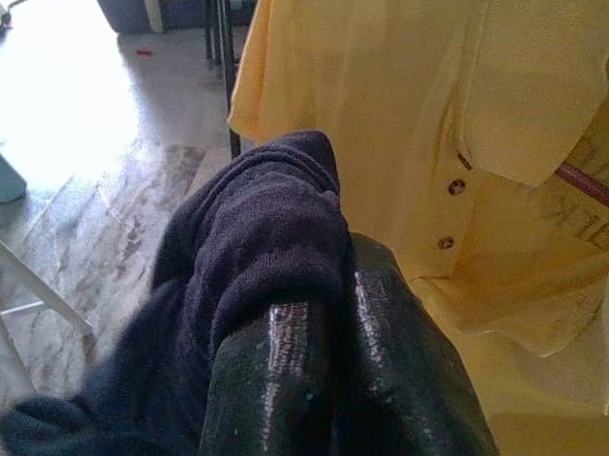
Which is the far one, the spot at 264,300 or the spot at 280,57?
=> the spot at 280,57
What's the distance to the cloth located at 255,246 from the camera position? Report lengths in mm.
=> 68 mm
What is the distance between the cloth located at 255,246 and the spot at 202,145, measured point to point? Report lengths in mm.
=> 1127 mm
